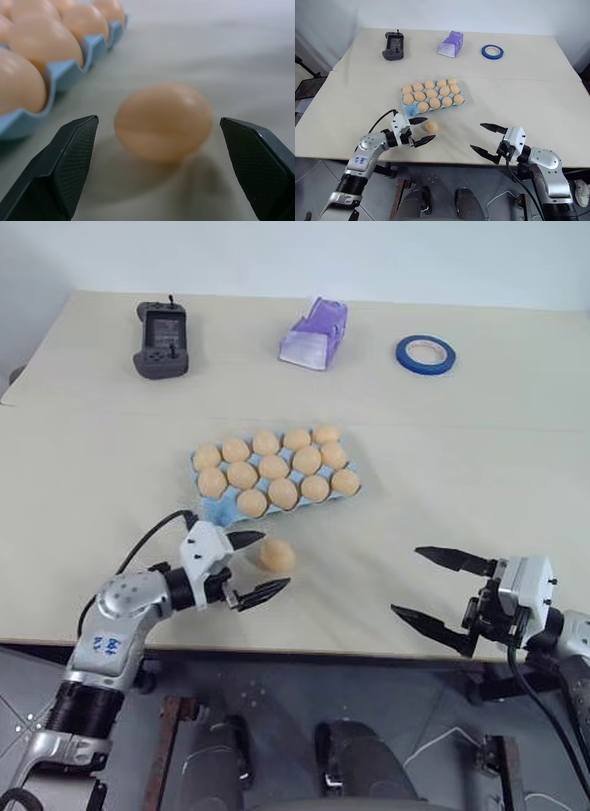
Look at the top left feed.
In camera coordinates, the egg at (164, 121) has a depth of 9.0 centimetres.
The point at (29, 72) appears at a camera distance of 10.8 centimetres.
Of the point at (67, 78) and the point at (229, 129), the more remote from the camera is the point at (67, 78).
The depth of the point at (238, 183) is 9.1 centimetres.
